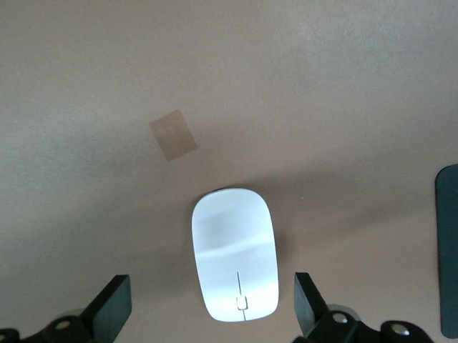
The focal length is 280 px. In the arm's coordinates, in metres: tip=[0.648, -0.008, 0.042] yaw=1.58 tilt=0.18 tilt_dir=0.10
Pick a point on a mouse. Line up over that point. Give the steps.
Mouse: at (231, 225)
Going straight down, the gripper lands at: (216, 244)
Offset right in the image ≈ 0.011 m
Offset up in the image ≈ 0.014 m
Image right, in the arm's axes = (cos(yaw), sin(yaw)) = (cos(1.58), sin(1.58)) = (-0.009, 1.000)
Image up, in the arm's axes = (-sin(yaw), cos(yaw)) = (-1.000, -0.009)
Move = offset right × image right + offset up × image up = 0.011 × (-0.009, 1.000) + 0.014 × (-1.000, -0.009) = (-0.014, 0.011) m
New position = tip + move = (0.648, -0.008) + (-0.014, 0.011) = (0.634, 0.003) m
Distance to move = √((-0.014)² + 0.011²) = 0.018 m
Already lined up (within 0.02 m)? 0.018 < 0.02, so yes
